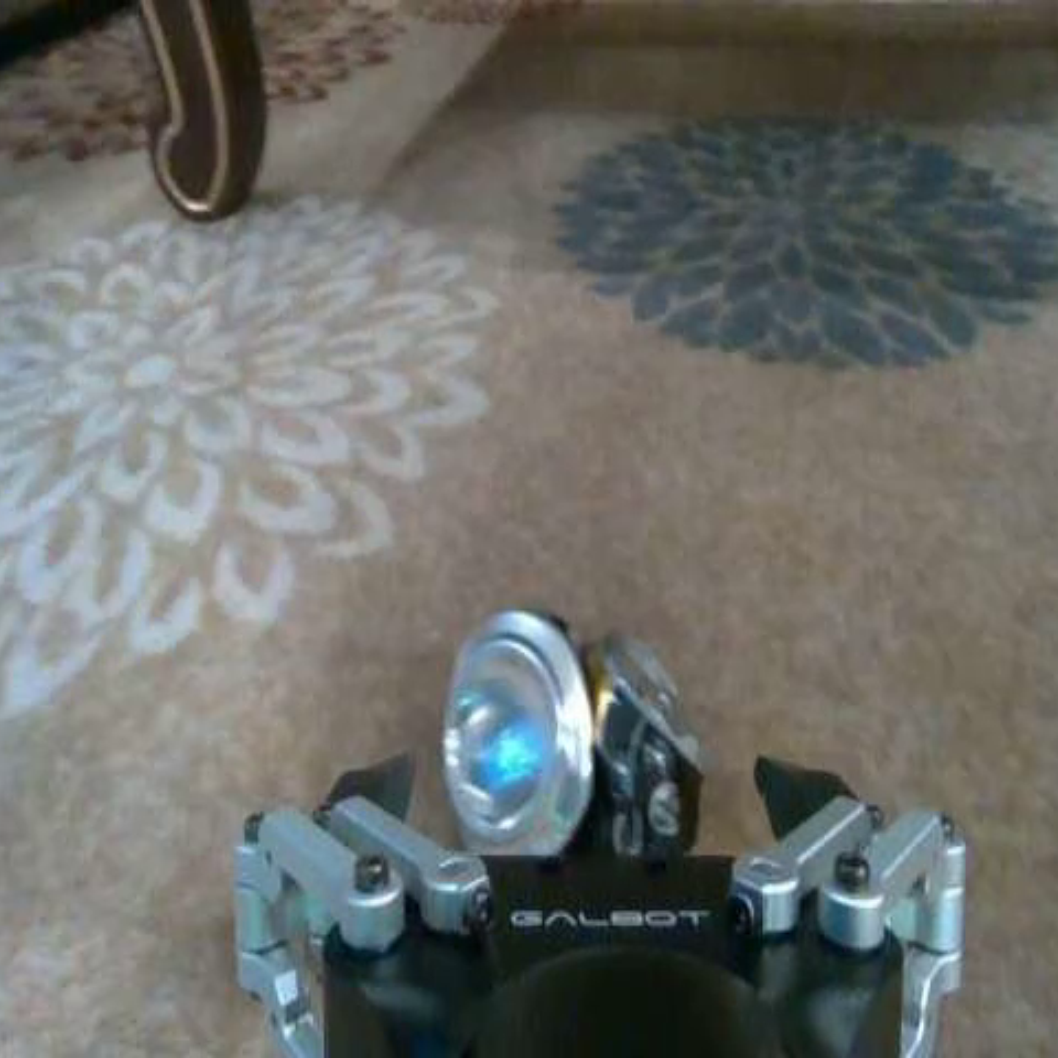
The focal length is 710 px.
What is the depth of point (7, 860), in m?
0.26
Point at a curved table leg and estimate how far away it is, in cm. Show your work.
Pixel: (206, 133)
Opposite edges: (163, 111), (266, 103)
Size in pixels = √((266 - 163)² + (111 - 103)²) = 103 px
Actual size ≈ 8.1 cm
Distance = focal length · actual size / size in pixels = 710 · 8.1 / 103 = 55.8 cm
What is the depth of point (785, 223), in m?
0.55
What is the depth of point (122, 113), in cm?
81.3
